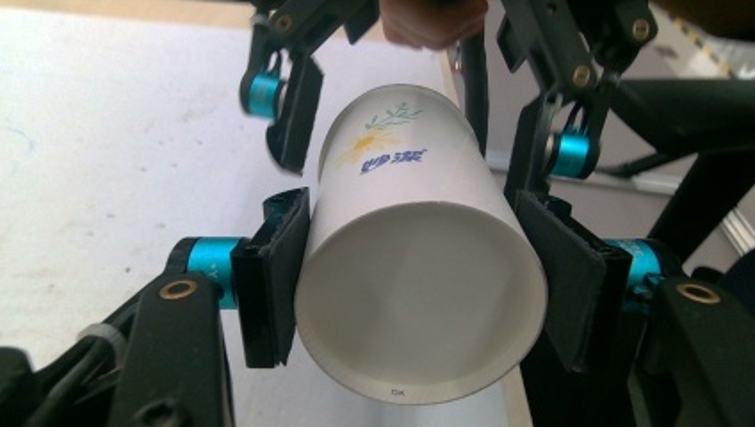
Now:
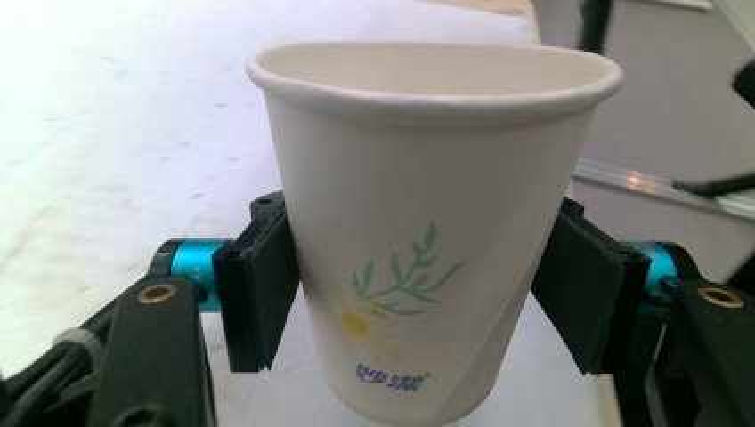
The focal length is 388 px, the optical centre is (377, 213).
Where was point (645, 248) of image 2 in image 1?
on the gripper
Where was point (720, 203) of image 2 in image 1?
[634, 182]
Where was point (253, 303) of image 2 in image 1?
on the gripper
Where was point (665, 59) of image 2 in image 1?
hidden
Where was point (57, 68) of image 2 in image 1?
out of view
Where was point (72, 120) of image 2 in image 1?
out of view
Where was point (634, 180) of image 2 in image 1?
hidden
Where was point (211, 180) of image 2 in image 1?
[140, 251]
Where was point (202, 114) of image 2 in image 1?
[124, 182]
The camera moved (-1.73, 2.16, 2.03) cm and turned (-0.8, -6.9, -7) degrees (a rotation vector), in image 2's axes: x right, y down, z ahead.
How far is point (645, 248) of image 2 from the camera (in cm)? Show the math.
Match in image 1: it moves with the camera, so can't triangulate
Estimated depth ≈ 7.5 cm
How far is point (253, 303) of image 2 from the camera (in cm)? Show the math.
Match in image 1: it moves with the camera, so can't triangulate
Estimated depth ≈ 7.4 cm
